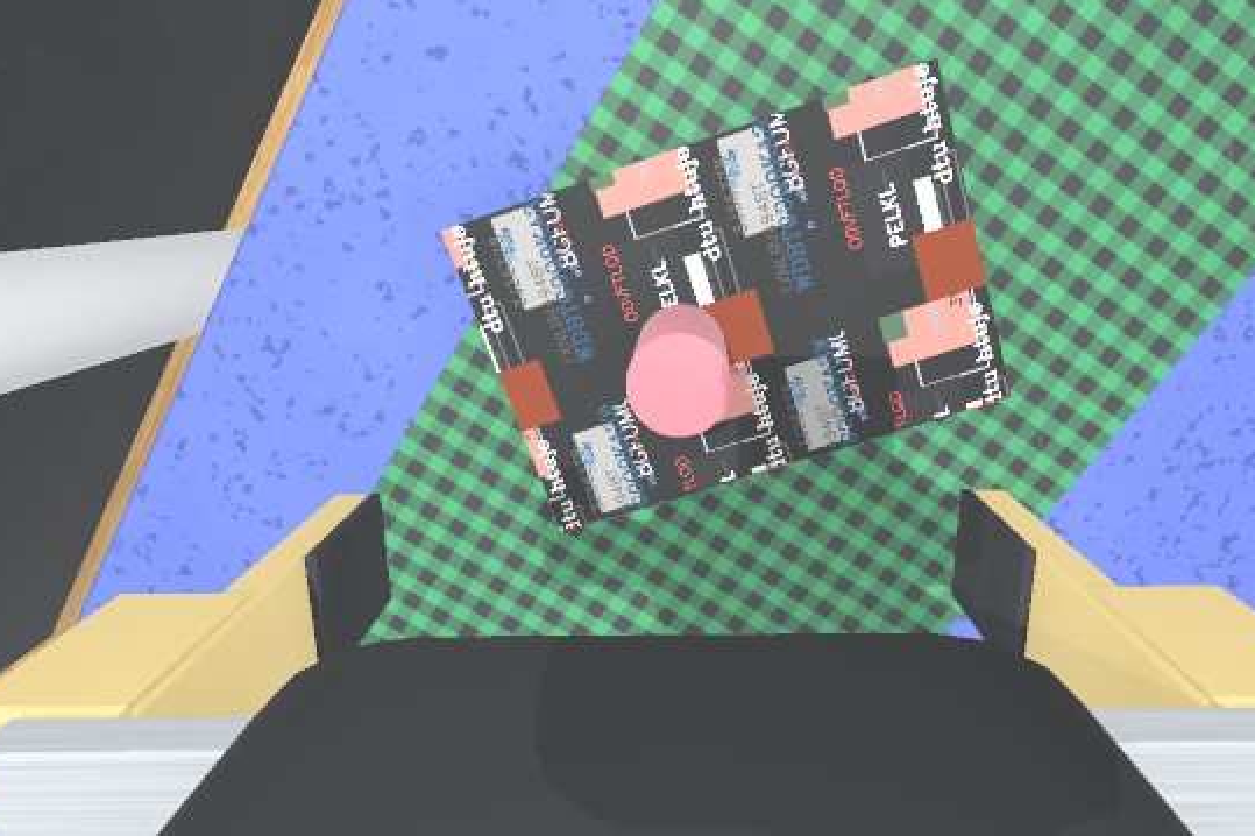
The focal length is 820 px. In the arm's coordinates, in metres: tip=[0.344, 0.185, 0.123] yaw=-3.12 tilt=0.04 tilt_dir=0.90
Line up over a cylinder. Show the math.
Cylinder: pixel (678, 371)
Spot straight below the gripper: (680, 390)
Gap right in the image ~ -0.001 m
Gap up in the image ~ 0.005 m
Image right, in the arm's axes = (cos(yaw), sin(yaw)) = (cos(-3.12), sin(-3.12)) = (-1.000, -0.022)
Image up, in the arm's axes = (-sin(yaw), cos(yaw)) = (0.022, -1.000)
Move = gap right * image right + gap up * image up = -0.001 * (-1.000, -0.022) + 0.005 * (0.022, -1.000) = (0.001, -0.005) m
New position = tip + move = (0.344, 0.185) + (0.001, -0.005) = (0.345, 0.180) m
Length of the move = sqrt(0.001**2 + (-0.005)**2) = 0.005 m
Already lined up (within 0.02 m)? 0.005 < 0.02, so yes
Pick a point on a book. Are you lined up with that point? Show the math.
Book: pixel (781, 266)
Spot straight below the gripper: (680, 390)
Gap right in the image ~ 0.036 m
Gap up in the image ~ 0.030 m
Image right, in the arm's axes = (cos(yaw), sin(yaw)) = (cos(-3.12), sin(-3.12)) = (-1.000, -0.022)
Image up, in the arm's axes = (-sin(yaw), cos(yaw)) = (0.022, -1.000)
Move = gap right * image right + gap up * image up = 0.036 * (-1.000, -0.022) + 0.030 * (0.022, -1.000) = (-0.035, -0.031) m
New position = tip + move = (0.344, 0.185) + (-0.035, -0.031) = (0.309, 0.154) m
Length of the move = sqrt((-0.035)**2 + (-0.031)**2) = 0.047 m
Lined up (within 0.02 m)? 0.047 >= 0.02, so no
